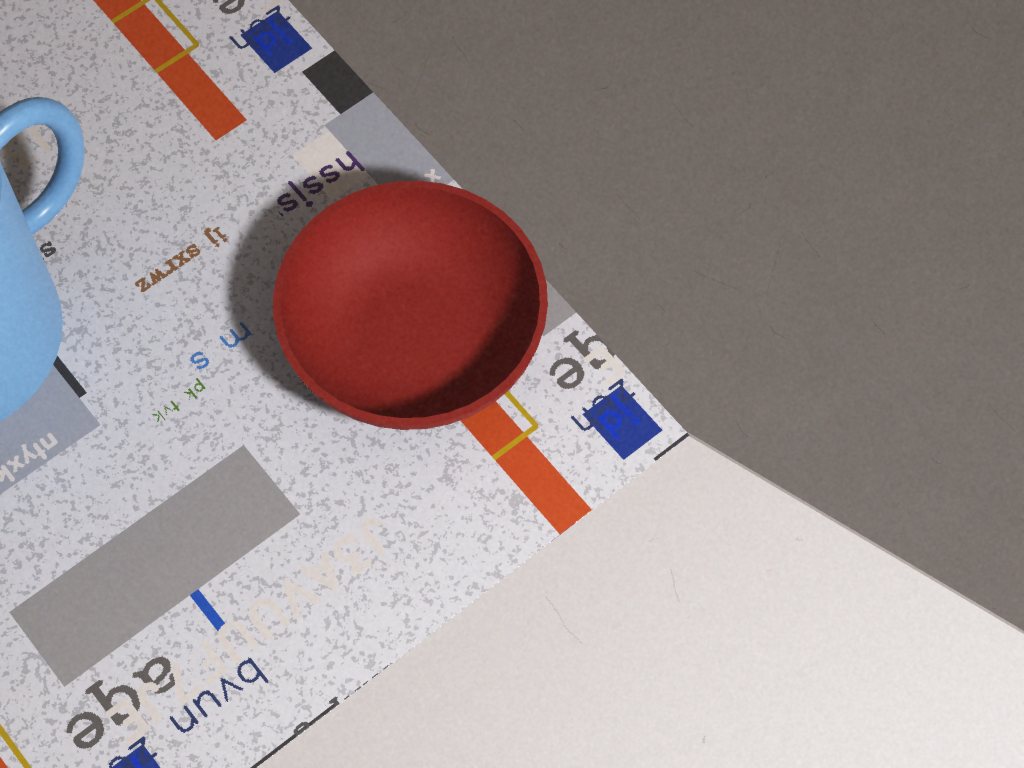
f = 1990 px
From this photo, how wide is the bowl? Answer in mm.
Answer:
102
